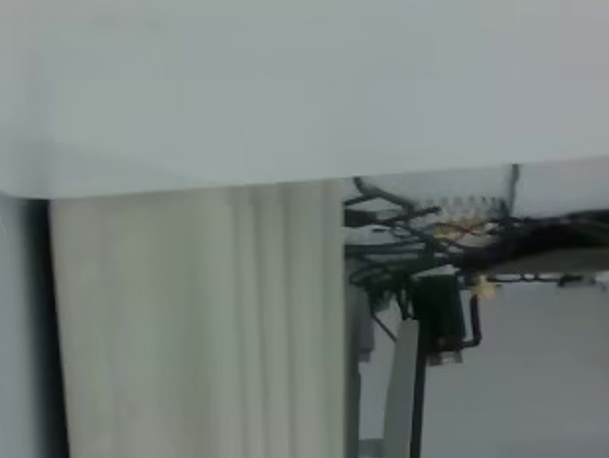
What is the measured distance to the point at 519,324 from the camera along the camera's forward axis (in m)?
2.681

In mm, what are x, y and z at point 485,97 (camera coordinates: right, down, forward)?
(73, -53, 504)

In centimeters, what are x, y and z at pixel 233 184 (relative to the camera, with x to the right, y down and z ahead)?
(-3.9, -2.5, 66.5)

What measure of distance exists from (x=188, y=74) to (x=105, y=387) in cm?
32.0

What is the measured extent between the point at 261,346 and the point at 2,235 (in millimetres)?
170

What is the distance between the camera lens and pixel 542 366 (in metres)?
2.677

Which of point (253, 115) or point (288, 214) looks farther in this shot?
point (288, 214)

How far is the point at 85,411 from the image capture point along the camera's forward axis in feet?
2.307

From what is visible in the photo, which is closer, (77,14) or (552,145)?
(77,14)

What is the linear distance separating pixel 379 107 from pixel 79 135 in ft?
0.415

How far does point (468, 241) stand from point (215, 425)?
2.957 ft

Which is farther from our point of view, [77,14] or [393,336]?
[393,336]

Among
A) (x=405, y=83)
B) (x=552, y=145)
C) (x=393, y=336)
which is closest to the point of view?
(x=405, y=83)

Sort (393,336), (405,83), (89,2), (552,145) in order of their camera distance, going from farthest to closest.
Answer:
(393,336), (552,145), (405,83), (89,2)

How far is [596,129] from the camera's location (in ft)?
1.880

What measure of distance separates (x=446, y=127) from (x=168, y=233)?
0.206 metres

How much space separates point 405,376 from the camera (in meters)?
1.937

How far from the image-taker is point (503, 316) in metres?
2.682

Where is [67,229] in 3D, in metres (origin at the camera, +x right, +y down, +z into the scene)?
(-0.138, 0.000, 0.692)

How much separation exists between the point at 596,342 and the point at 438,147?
7.135 feet

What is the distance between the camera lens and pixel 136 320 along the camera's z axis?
27.61 inches

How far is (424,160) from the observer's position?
0.621m

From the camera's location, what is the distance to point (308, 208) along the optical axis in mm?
729
